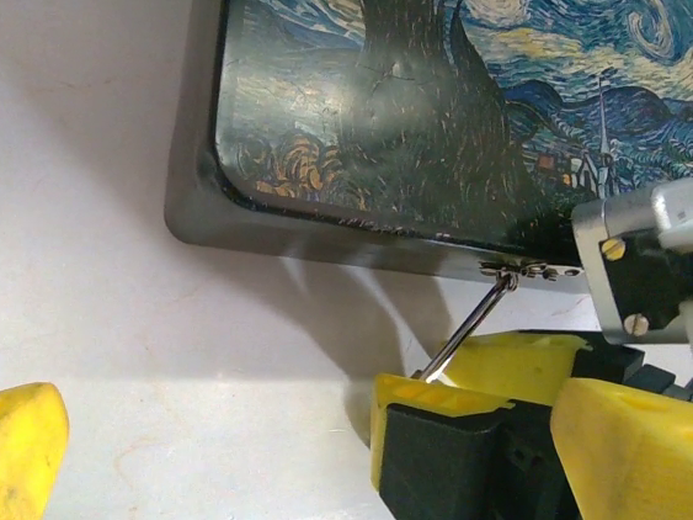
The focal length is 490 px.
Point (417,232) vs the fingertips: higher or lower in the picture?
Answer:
Higher
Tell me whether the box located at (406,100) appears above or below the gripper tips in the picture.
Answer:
Above
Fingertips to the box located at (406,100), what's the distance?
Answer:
Approximately 3.4 inches
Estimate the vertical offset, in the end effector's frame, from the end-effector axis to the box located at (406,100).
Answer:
Up by 1.7 inches
